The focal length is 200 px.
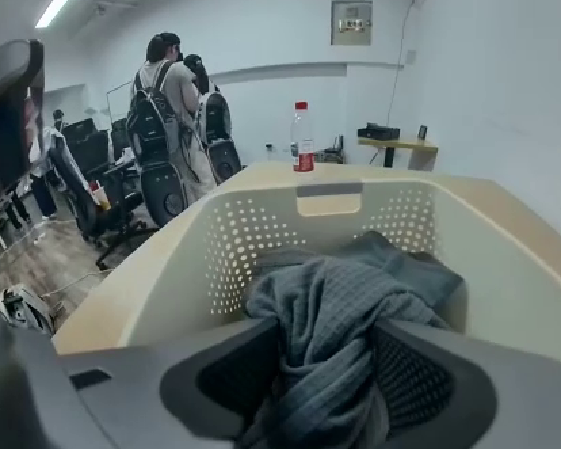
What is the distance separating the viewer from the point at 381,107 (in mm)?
2105

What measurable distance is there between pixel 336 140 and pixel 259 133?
114.9cm

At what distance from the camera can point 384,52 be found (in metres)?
1.72

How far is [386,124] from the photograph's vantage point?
85.87 inches

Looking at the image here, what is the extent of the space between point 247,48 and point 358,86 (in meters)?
1.55

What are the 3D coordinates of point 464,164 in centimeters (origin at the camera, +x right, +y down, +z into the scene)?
(100.9, -33.5, 83.1)

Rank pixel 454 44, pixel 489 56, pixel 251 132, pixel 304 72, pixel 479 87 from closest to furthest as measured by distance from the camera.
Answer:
pixel 489 56
pixel 479 87
pixel 454 44
pixel 304 72
pixel 251 132

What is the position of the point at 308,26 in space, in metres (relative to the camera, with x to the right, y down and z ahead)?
(0.210, -2.351, 1.843)

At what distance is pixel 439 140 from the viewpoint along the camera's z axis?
45.30 inches

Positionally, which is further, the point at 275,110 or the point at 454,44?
the point at 275,110

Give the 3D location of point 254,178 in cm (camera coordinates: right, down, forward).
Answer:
(-8.9, -14.9, 67.1)

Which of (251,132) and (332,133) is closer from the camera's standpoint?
(332,133)

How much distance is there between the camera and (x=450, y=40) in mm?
773

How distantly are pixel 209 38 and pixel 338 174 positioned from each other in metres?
3.17

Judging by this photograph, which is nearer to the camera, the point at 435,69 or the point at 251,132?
the point at 435,69

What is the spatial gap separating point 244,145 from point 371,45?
2240mm

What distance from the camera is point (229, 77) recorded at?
101.19 inches

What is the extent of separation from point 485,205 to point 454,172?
763 mm

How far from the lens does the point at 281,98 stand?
8.257 feet

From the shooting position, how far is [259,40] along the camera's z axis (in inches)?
83.28

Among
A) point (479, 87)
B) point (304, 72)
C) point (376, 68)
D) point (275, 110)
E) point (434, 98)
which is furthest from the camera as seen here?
point (275, 110)

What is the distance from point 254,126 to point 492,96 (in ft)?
9.33

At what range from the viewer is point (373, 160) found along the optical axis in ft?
8.20
